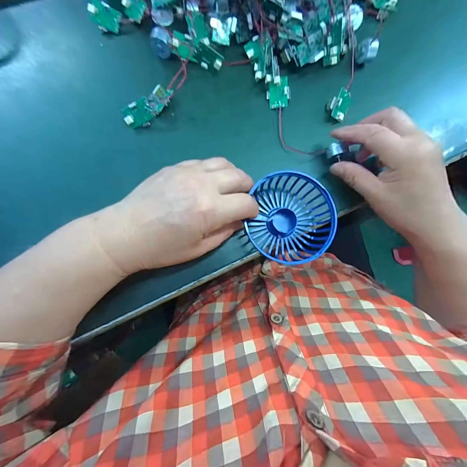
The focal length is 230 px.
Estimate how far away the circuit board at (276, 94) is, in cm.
25.9
